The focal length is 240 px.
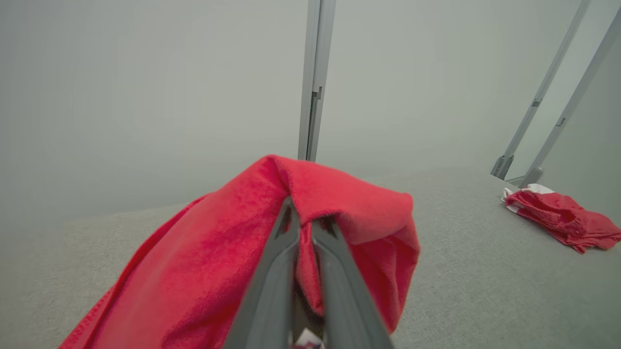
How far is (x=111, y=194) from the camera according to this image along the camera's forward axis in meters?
0.595

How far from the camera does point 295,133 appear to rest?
0.701 metres

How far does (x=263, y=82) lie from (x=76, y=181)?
1.673 ft

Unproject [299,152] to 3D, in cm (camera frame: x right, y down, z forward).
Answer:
(-3.3, -10.4, 74.3)

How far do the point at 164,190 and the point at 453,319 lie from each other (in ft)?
2.267

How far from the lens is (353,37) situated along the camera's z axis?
24.24 inches

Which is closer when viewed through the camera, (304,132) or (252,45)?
(252,45)

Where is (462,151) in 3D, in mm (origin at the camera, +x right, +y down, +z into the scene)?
(666, -152, 1020)

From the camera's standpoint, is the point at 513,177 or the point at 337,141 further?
the point at 513,177

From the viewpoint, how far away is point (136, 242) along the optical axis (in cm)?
31.3

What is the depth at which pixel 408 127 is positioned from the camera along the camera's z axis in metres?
0.849

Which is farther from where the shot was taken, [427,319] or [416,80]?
[416,80]

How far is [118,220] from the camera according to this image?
14.01 inches

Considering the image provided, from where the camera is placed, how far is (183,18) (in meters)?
0.468

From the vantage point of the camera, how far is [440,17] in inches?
26.16

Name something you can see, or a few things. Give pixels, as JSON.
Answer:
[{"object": "garment", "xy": [204, 261]}]

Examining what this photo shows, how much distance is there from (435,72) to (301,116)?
474 millimetres

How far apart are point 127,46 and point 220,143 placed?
0.900ft
